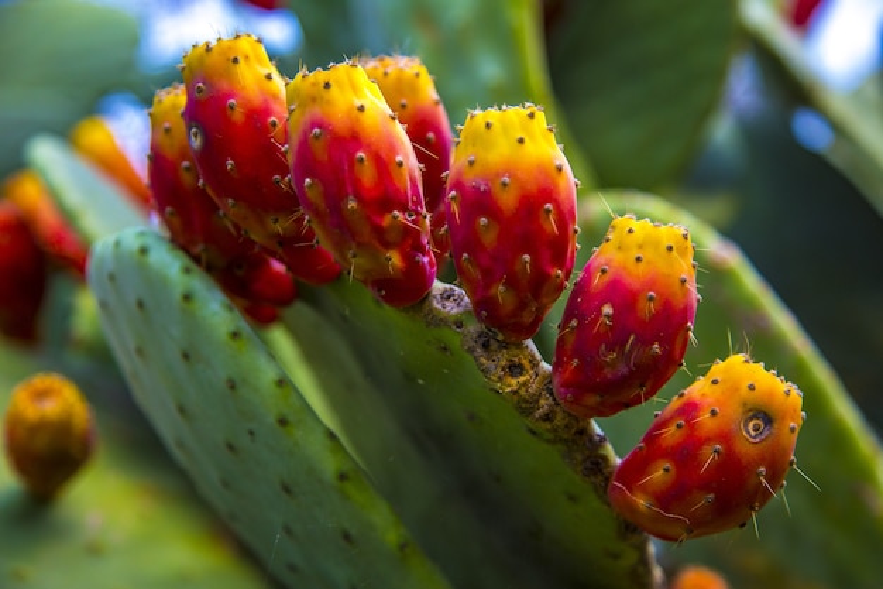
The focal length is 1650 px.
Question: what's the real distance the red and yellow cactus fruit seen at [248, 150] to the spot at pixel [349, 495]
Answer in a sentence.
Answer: My estimate is 9.9 centimetres.

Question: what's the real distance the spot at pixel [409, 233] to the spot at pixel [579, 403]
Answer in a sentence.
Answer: My estimate is 6.3 centimetres.

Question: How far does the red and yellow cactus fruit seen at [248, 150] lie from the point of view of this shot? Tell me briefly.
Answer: 45.2 centimetres, roughly.

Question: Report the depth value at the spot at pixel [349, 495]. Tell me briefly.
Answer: Maybe 45.8 centimetres.

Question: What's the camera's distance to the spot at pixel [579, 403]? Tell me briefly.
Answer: Maybe 43.3 centimetres.

